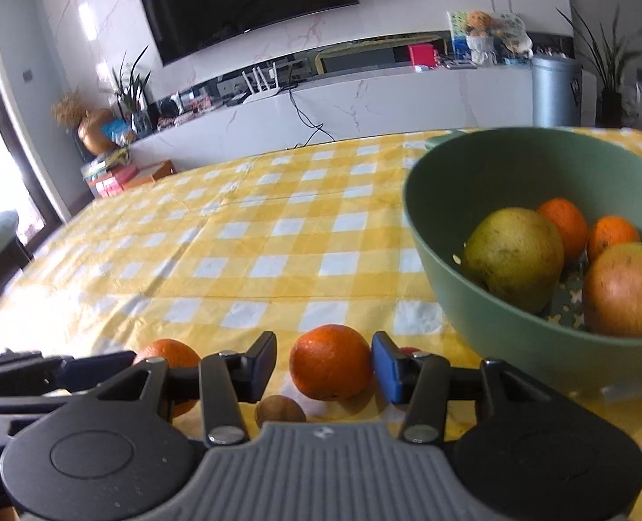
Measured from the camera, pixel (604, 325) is 123 millimeters away.
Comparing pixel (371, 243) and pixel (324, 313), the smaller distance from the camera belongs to pixel (324, 313).
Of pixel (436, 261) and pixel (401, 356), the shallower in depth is pixel (401, 356).
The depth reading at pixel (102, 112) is 1818 millimeters.
